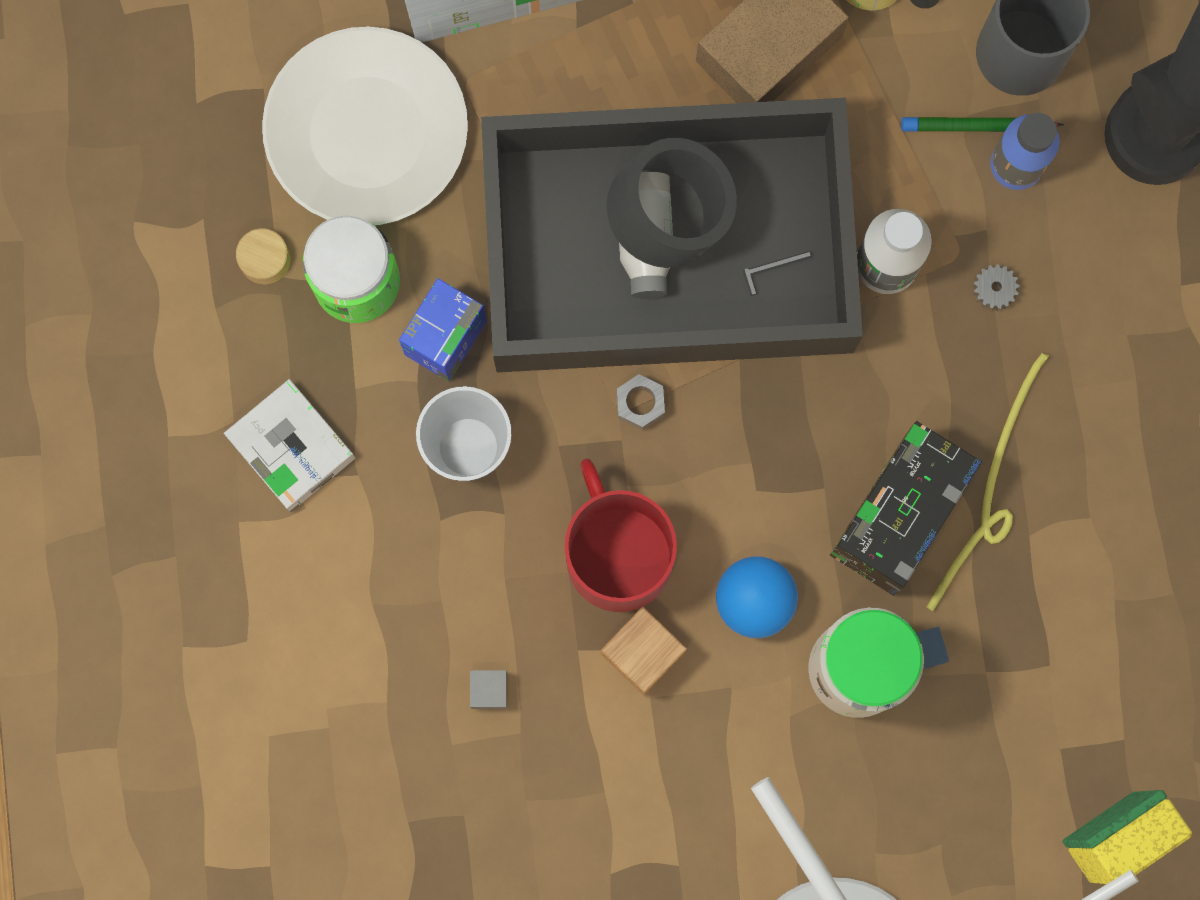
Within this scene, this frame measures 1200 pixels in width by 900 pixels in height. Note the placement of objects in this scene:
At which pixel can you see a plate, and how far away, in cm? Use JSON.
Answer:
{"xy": [365, 125], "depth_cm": 219.1}

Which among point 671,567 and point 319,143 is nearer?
point 671,567

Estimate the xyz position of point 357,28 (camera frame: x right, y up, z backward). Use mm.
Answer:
(-205, 357, -2182)

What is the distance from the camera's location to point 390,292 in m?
2.131

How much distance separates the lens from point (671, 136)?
216.4 cm

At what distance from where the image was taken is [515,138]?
2.144 m

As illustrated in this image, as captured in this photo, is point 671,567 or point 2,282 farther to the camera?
point 2,282

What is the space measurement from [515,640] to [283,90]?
0.504 meters

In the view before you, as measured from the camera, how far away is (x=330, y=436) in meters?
2.129

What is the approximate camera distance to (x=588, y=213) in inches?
85.79

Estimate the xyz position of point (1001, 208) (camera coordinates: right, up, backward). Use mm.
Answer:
(340, 205, -2185)

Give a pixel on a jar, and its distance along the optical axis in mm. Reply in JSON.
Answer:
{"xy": [866, 663], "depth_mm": 1987}

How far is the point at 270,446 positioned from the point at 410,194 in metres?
0.244

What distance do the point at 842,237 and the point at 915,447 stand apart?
18.2 centimetres

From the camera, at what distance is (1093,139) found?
219.3 centimetres

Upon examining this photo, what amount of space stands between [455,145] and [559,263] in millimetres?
132

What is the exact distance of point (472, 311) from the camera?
2.101 m

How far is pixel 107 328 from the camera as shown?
85.41 inches
